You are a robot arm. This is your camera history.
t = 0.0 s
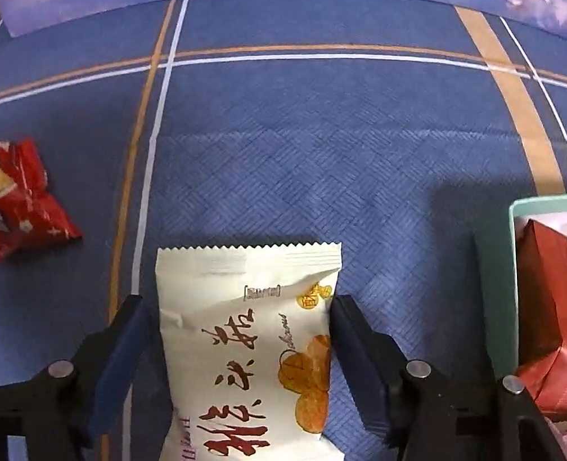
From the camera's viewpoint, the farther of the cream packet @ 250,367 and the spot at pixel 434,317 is the spot at pixel 434,317.
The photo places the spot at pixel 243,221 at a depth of 5.3 in.
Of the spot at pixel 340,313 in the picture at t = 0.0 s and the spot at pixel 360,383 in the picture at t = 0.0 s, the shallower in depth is the spot at pixel 360,383 in the picture at t = 0.0 s.
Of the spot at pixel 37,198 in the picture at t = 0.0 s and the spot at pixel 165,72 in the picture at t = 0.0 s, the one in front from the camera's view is the spot at pixel 37,198 in the picture at t = 0.0 s.
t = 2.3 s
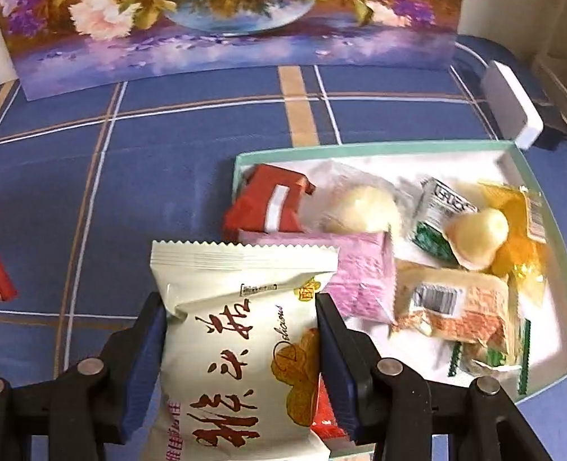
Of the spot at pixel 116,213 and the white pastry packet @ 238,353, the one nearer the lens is the white pastry packet @ 238,353.
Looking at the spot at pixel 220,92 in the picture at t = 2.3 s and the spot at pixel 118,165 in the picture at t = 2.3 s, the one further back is the spot at pixel 220,92 in the picture at t = 2.3 s.
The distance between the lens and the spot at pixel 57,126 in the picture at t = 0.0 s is 6.0 in.
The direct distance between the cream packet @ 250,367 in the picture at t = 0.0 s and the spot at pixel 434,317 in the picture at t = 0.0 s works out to 2.9 in.
